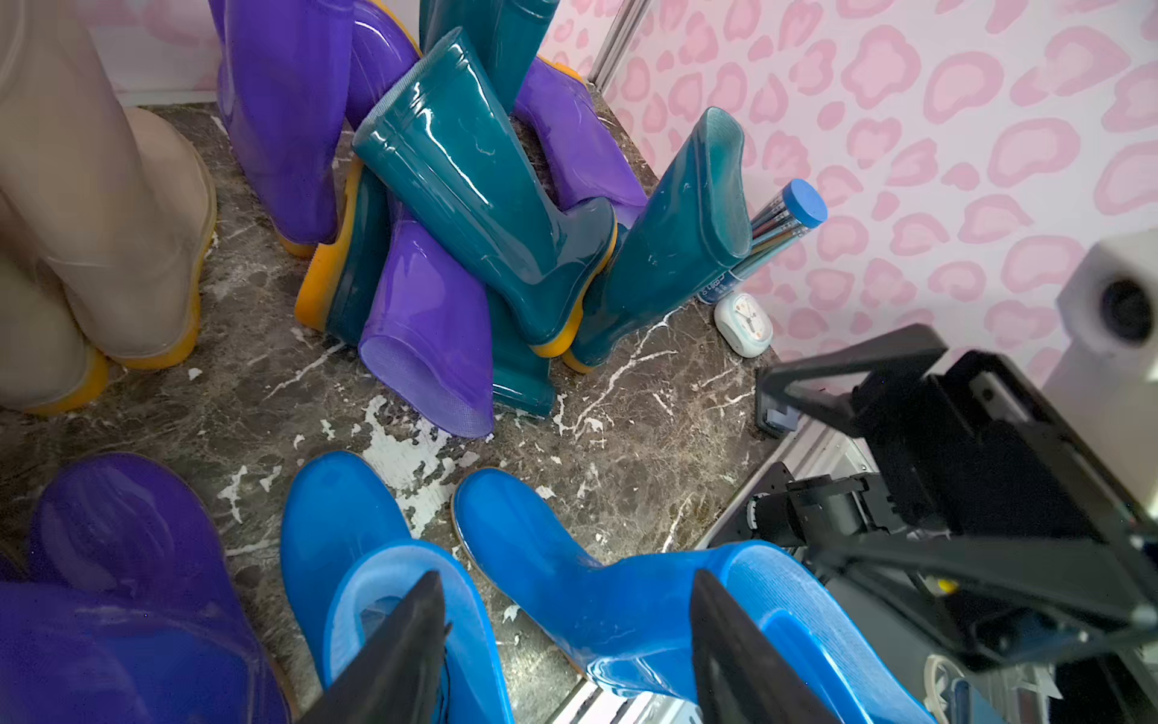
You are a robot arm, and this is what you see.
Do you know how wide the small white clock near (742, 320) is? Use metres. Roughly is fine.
Roughly 0.10m
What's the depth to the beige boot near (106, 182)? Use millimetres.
Roughly 216mm
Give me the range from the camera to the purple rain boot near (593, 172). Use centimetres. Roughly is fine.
Roughly 59cm
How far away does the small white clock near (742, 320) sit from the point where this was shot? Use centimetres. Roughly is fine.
Roughly 67cm
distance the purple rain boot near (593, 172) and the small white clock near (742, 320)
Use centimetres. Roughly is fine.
Roughly 33cm
